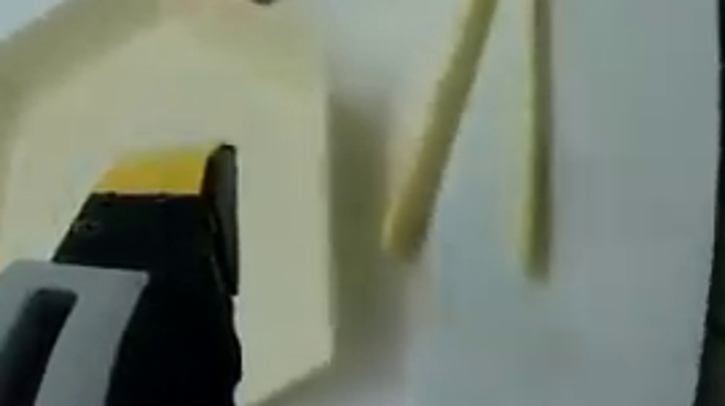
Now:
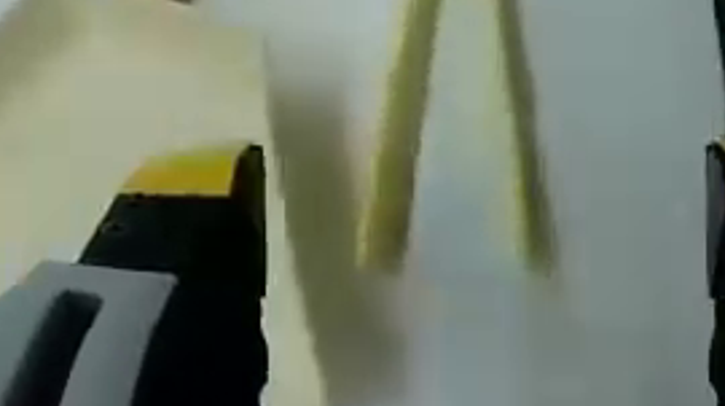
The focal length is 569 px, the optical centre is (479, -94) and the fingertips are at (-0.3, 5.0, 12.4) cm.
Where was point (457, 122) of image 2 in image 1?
[484, 143]
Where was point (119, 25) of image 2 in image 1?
[197, 16]
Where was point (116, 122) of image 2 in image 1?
[185, 99]
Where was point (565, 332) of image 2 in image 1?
[553, 332]
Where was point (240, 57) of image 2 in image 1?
[305, 63]
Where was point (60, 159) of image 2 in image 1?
[116, 124]
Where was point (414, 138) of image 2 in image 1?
[445, 152]
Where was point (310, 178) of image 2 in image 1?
[351, 173]
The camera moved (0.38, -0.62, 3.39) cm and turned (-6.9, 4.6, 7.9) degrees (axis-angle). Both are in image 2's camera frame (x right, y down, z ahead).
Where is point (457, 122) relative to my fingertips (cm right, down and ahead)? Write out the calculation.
In image 1: (484, 143)
Lens distortion: too large to triangulate
Estimated depth ~ 17.4 cm
Right of the camera ~ -0.7 cm
Down from the camera ~ 7.0 cm
Offset = (right, down, depth) - fingertips = (-0.7, 7.0, 17.4) - (-0.3, 5.0, 12.4) = (-0.4, 2.0, 5.0) cm
Between the fingers? no
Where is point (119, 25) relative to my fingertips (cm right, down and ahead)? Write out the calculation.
In image 1: (197, 16)
Lens distortion: too large to triangulate
Estimated depth ~ 18.6 cm
Right of the camera ~ -14.0 cm
Down from the camera ~ 4.6 cm
Offset = (right, down, depth) - fingertips = (-14.0, 4.6, 18.6) - (-0.3, 5.0, 12.4) = (-13.7, -0.4, 6.2) cm
Between the fingers? no
